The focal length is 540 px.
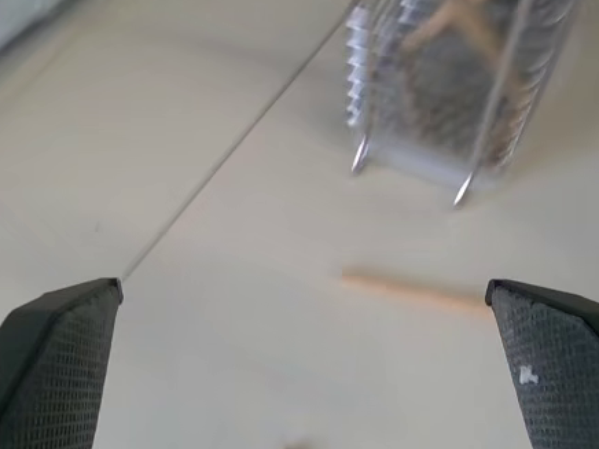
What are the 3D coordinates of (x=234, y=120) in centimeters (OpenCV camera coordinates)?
(-3.8, -6.0, 31.5)

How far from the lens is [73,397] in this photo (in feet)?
0.24

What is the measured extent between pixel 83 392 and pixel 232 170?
8.79 inches

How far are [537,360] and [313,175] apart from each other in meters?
0.21

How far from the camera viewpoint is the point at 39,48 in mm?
367

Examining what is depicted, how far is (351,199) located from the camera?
27.7 cm

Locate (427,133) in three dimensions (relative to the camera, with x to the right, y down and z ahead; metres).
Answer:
(0.063, -0.045, 0.281)

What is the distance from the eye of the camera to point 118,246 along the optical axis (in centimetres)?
27.5

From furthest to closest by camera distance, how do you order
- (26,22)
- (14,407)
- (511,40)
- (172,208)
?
(26,22) → (172,208) → (511,40) → (14,407)

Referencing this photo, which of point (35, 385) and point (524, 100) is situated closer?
point (35, 385)

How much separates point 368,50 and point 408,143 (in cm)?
5.4

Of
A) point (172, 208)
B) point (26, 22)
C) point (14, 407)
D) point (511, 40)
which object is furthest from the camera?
point (26, 22)

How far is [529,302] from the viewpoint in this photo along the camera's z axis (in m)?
0.09

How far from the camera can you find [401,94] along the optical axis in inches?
11.05

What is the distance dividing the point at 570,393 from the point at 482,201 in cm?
19.6

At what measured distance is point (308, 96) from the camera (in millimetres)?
319

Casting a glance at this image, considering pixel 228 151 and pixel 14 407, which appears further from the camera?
pixel 228 151

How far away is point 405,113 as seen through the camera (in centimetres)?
28.1

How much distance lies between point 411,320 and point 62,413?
18.6 centimetres

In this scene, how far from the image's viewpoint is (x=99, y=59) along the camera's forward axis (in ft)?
1.17

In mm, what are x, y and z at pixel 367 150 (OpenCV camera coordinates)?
(34, -37, 284)

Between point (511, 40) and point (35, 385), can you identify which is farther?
point (511, 40)

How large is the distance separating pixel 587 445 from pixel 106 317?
76 mm
